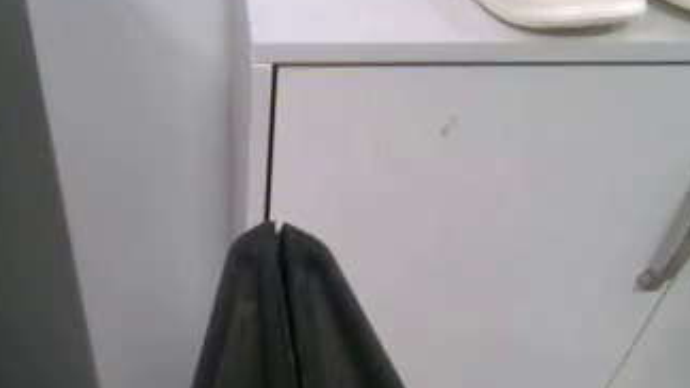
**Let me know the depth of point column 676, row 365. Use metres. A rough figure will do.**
0.57 metres

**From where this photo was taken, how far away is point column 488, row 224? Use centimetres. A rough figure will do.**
46 centimetres

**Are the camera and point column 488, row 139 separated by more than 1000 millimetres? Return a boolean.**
false

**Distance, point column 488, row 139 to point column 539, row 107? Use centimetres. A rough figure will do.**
3 centimetres

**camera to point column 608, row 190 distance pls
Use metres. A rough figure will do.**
0.46 metres

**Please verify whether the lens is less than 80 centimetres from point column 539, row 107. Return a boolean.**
true

